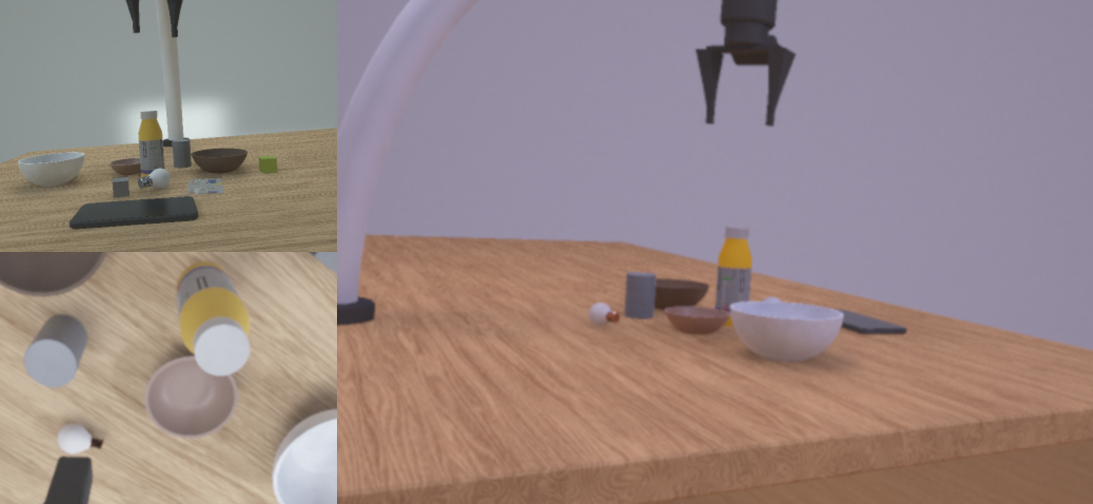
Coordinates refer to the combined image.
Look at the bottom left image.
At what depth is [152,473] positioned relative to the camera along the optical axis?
0.438 metres

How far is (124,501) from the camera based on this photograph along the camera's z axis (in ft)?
1.487

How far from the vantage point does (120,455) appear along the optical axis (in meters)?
0.428

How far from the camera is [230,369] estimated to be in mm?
253

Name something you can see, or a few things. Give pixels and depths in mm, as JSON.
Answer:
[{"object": "bottle", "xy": [213, 319], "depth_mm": 252}, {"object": "cylinder", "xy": [56, 350], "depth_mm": 319}]

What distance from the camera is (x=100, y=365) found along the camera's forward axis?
0.386 m

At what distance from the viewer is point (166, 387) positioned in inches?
15.39

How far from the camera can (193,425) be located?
15.61 inches

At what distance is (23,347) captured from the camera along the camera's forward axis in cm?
37.7
